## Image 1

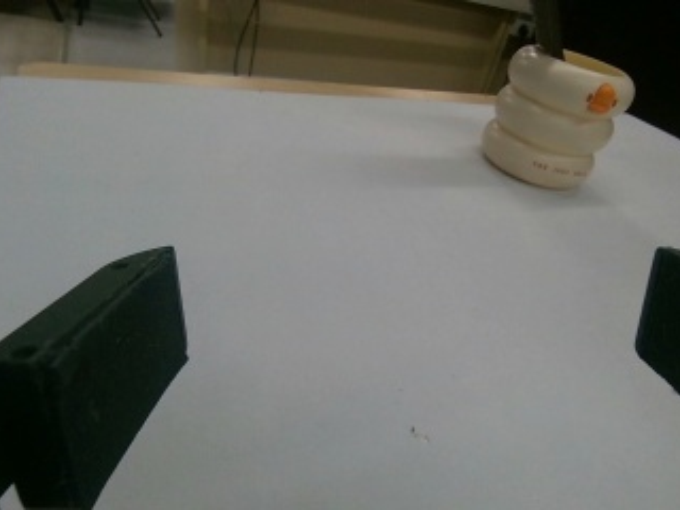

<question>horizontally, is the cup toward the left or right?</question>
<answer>Right</answer>
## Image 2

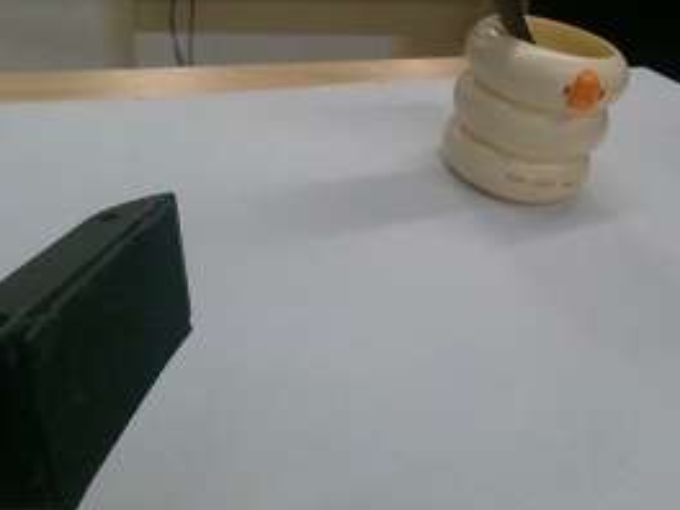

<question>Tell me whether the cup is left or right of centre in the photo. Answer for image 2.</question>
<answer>Right</answer>
